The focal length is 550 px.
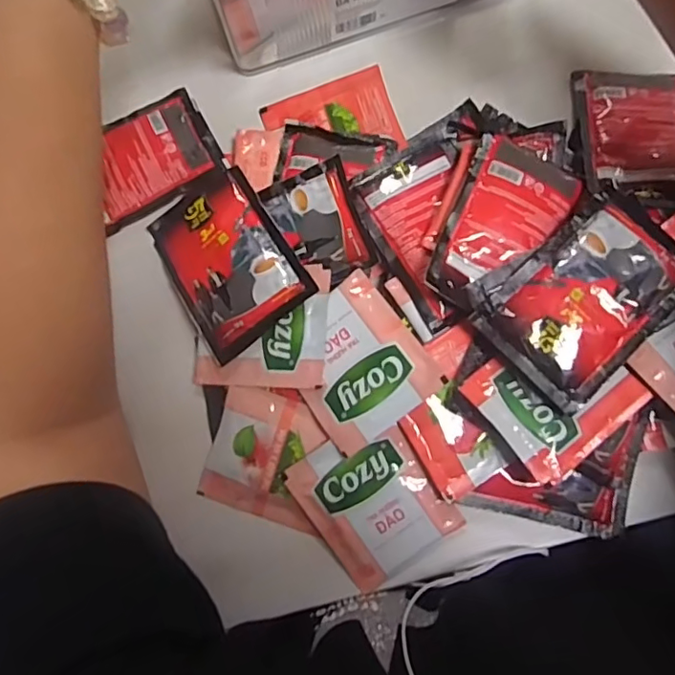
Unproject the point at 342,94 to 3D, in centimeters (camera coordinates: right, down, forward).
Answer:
(0.3, -14.6, 33.2)

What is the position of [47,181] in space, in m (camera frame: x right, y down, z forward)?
(-0.120, -0.065, 0.229)

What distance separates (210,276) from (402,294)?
0.105 m

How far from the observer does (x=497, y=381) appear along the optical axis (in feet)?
0.929

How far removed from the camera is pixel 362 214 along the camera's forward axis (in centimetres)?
30.0

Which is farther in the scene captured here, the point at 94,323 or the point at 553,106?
the point at 553,106

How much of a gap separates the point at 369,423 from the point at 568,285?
12.0 cm

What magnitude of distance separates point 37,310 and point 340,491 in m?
0.166

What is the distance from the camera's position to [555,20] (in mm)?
347

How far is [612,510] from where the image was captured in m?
0.284

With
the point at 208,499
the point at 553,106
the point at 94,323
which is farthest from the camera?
the point at 553,106

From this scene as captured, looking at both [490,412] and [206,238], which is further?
[206,238]

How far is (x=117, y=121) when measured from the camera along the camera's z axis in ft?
1.104

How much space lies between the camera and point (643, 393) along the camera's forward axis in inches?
11.10

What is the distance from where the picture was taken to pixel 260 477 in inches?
11.51

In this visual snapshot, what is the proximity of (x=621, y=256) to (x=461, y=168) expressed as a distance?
94 mm

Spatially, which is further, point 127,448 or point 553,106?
point 553,106

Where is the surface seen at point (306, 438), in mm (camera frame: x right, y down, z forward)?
(-16, 53, 291)

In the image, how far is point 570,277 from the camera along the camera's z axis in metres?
0.274

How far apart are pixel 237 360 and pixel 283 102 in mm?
162

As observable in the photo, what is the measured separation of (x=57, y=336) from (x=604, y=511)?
0.280 meters

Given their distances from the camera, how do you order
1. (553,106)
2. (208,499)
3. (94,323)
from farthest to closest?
(553,106), (208,499), (94,323)

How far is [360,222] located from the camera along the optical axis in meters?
0.299
